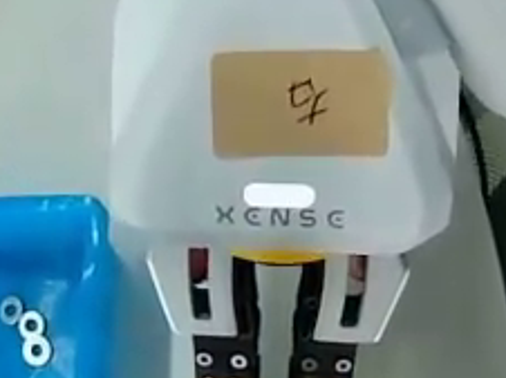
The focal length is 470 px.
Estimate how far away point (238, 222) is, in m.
0.071
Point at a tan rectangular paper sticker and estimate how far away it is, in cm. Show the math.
Location: (278, 101)
Edge pixels: (213, 105), (390, 102)
Size in the image = √((390 − 213)² + (105 − 102)²) = 177 px
Real size ≈ 2.6 cm
Distance from the camera = focal length × real size ÷ size in the image = 470 × 2.6 ÷ 177 = 6.9 cm
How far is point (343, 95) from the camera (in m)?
0.065
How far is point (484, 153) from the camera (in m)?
0.326
